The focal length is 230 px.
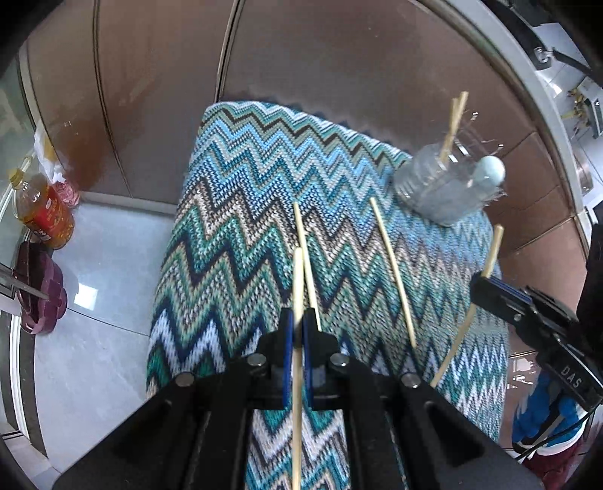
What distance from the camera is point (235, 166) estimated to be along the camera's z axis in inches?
9.25

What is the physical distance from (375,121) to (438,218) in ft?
0.651

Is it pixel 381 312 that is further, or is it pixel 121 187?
pixel 121 187

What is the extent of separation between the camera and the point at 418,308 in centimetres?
25.5

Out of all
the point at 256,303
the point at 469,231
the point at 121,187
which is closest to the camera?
the point at 256,303

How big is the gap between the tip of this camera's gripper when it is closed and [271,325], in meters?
0.074

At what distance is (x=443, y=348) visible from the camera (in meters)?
0.246

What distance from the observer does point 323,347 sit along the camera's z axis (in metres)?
0.090

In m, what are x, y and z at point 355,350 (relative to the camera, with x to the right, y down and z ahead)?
(0.057, 0.095, 0.210)

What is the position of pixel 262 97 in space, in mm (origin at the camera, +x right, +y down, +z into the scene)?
(-59, -257, 314)

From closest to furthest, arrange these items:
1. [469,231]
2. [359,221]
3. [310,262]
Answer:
[310,262] < [359,221] < [469,231]

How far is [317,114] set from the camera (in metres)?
0.344

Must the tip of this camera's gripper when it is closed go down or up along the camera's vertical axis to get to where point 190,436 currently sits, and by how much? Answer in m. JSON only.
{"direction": "down", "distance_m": 0.020}

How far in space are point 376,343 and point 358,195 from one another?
0.609ft

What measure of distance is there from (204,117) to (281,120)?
4.48 inches

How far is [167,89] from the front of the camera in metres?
0.277

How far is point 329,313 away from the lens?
0.217 m

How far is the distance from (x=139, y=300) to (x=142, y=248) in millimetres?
165

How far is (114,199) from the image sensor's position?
56.6 cm

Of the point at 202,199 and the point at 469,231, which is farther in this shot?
the point at 469,231

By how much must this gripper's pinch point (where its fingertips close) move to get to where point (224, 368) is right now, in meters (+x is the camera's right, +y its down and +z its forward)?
(-0.061, 0.059, 0.037)

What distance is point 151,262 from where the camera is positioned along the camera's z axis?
609 mm

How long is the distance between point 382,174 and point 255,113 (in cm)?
21.6

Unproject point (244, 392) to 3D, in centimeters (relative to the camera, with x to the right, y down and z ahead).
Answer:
(-1.8, 4.5, 6.5)

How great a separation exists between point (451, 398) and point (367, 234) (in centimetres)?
26.4

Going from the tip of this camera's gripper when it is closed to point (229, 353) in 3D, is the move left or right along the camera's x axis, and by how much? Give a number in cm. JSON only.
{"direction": "left", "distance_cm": 5.7}
